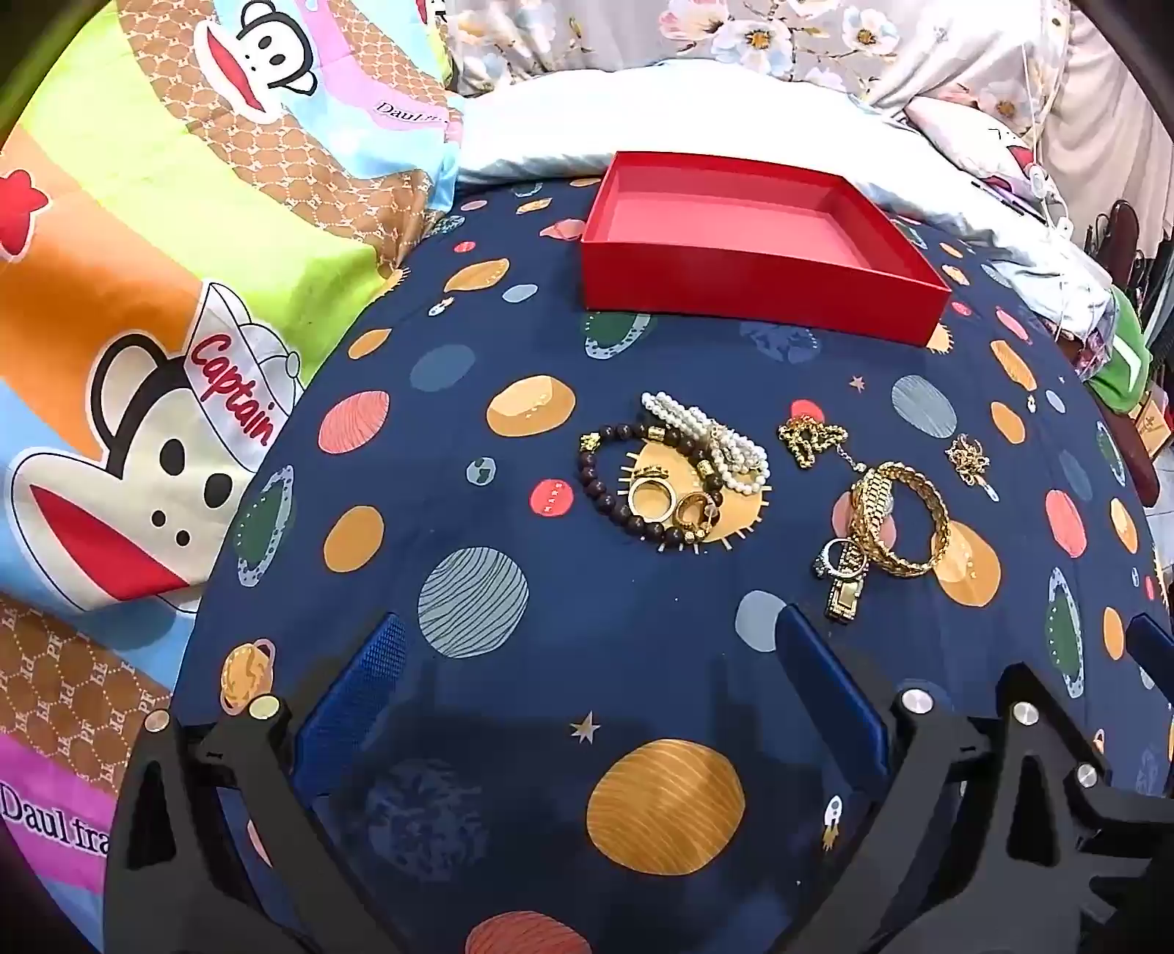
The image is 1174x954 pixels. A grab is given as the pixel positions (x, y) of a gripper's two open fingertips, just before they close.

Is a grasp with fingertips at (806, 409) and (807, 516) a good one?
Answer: No

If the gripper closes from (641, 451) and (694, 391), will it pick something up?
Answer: Yes

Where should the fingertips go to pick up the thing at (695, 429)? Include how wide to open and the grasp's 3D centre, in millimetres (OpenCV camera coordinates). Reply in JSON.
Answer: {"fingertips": [[631, 401], [771, 476]], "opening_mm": 77, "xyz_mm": [52, -19, 206]}

